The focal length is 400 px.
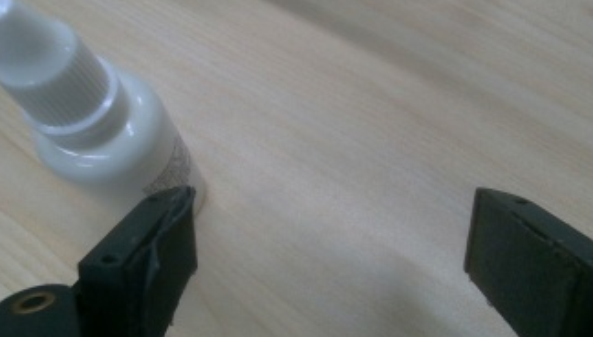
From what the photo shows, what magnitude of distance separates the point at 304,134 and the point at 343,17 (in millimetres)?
58

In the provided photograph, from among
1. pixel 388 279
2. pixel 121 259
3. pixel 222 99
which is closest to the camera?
pixel 121 259

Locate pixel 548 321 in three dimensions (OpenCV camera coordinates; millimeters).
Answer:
(45, 27, 70)

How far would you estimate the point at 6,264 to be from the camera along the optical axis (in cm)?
12.7

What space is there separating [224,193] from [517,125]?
0.110 m

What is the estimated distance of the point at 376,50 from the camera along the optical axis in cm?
16.2

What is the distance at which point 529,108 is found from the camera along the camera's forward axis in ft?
0.496

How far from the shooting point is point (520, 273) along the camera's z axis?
0.077 metres

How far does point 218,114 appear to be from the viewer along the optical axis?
0.150 m

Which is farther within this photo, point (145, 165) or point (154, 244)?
point (145, 165)

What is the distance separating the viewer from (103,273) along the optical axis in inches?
2.38

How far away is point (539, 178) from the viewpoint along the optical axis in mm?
140

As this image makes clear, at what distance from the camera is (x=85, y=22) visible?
0.168 meters

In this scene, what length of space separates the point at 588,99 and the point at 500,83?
0.033 m

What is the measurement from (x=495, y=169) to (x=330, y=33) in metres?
0.083

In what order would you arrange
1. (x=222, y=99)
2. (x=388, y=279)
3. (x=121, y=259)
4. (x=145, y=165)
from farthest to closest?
1. (x=222, y=99)
2. (x=388, y=279)
3. (x=145, y=165)
4. (x=121, y=259)

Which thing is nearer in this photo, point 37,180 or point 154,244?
point 154,244

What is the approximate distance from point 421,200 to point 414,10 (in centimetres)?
8.5

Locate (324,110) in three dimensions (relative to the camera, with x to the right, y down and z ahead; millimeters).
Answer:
(11, -22, 151)

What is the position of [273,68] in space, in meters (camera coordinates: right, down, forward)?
(-0.009, -0.039, 0.158)

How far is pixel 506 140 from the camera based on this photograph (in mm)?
146

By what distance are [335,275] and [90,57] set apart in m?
0.091
